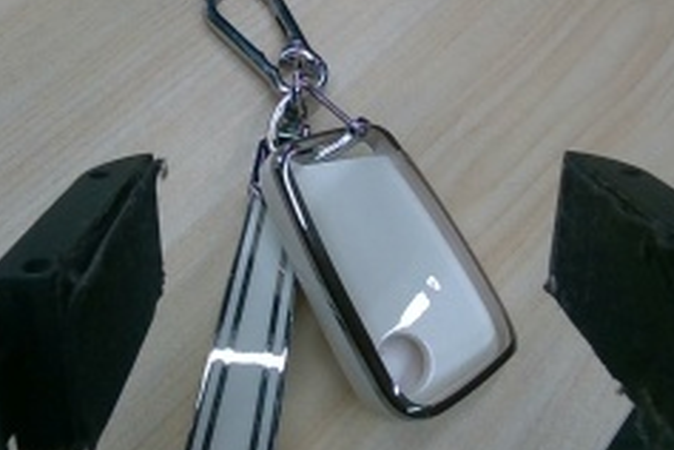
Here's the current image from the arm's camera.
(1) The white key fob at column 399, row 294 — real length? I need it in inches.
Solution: My estimate is 2.6 inches.
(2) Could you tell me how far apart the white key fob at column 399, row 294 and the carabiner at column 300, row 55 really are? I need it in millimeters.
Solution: 72 millimeters or so.
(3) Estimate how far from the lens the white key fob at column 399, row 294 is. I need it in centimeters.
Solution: Roughly 13.8 centimeters.
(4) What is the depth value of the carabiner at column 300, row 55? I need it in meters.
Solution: About 0.172 meters.
